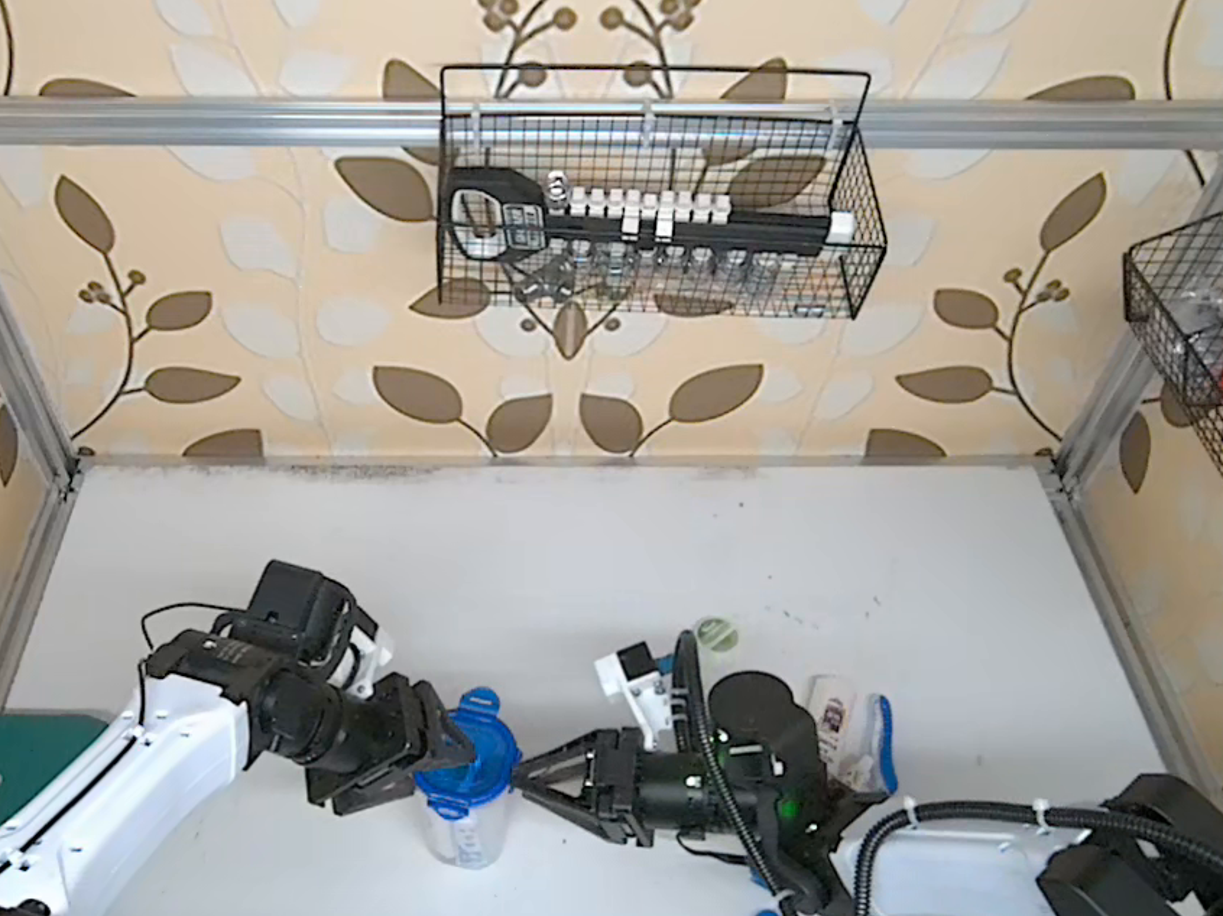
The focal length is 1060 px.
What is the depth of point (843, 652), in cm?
105.8
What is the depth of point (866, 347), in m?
1.136
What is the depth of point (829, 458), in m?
1.257
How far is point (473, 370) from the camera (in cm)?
116.2
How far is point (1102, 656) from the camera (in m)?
1.069
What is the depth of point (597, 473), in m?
1.227
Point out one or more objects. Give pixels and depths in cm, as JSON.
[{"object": "left clear toiletry cup", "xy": [473, 841], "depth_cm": 87.1}]
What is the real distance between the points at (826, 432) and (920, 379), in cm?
11.5
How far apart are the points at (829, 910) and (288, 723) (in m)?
0.368
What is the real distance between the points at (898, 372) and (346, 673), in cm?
72.7
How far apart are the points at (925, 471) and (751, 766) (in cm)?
66.5
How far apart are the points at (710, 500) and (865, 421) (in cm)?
19.7
